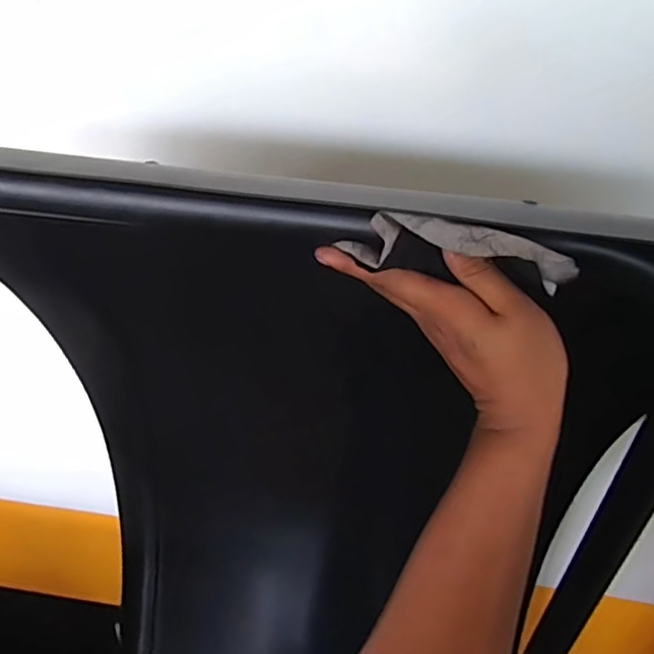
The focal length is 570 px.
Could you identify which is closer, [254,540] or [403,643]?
[403,643]

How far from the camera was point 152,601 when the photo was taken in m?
0.903

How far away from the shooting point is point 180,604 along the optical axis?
92.3 cm

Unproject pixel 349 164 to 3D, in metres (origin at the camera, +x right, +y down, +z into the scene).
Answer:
(0.026, -0.185, 0.650)

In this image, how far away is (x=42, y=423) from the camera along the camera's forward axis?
4.221 feet

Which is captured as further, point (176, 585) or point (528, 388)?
point (176, 585)

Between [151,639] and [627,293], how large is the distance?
0.870 metres

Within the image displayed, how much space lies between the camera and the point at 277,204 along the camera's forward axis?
0.351m

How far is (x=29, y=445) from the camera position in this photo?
4.240 feet

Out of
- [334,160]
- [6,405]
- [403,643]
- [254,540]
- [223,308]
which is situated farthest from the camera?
[6,405]

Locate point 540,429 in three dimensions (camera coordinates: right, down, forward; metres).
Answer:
(0.125, 0.060, 0.335)

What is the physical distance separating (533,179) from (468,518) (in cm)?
37.4

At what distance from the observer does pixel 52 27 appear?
34.83 inches

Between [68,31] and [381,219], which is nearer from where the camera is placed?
[381,219]

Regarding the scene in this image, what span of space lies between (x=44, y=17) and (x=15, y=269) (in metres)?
0.593

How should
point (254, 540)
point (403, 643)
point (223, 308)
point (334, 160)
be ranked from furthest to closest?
1. point (254, 540)
2. point (223, 308)
3. point (334, 160)
4. point (403, 643)

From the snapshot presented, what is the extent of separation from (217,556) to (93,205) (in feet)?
2.398

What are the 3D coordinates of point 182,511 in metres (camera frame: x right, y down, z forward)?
(-0.231, 0.294, 0.914)

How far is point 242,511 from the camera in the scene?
0.944 m

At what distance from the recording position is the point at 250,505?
3.088 feet

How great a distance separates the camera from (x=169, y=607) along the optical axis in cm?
91.4

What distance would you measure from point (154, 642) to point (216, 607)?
105 millimetres

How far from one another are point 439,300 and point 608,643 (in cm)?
99.7
